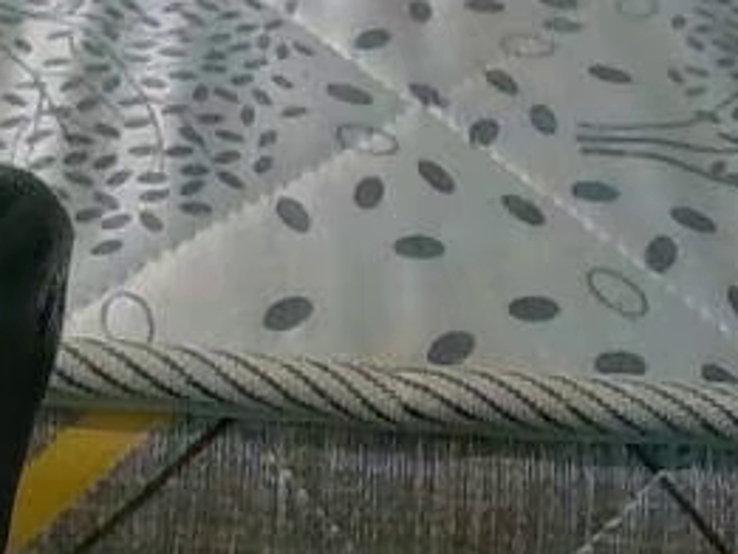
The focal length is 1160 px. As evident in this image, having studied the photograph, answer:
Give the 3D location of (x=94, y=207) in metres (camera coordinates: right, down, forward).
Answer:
(-0.045, -0.012, 0.192)

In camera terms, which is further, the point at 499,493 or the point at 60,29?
the point at 60,29

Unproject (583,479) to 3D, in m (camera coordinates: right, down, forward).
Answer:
(0.033, 0.030, 0.180)

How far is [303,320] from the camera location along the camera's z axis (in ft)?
0.60

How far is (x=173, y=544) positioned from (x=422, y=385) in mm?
44

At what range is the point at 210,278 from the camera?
0.608ft

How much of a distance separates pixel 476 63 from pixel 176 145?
66mm

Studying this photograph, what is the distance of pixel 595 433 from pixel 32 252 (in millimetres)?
112

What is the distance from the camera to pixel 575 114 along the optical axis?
0.23 metres

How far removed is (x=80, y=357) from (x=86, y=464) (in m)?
0.02

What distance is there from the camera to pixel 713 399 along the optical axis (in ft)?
0.61

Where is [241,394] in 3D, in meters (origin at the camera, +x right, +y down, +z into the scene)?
(-0.018, 0.017, 0.169)

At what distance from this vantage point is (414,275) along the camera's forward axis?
0.19 metres

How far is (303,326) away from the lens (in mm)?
182

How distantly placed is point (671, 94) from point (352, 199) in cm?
7.7

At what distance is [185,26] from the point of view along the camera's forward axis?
0.23m

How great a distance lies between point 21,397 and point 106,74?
0.438 ft

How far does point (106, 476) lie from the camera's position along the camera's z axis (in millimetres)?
172

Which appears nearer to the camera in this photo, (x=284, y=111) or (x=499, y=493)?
(x=499, y=493)

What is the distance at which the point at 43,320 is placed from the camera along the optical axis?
0.313 ft
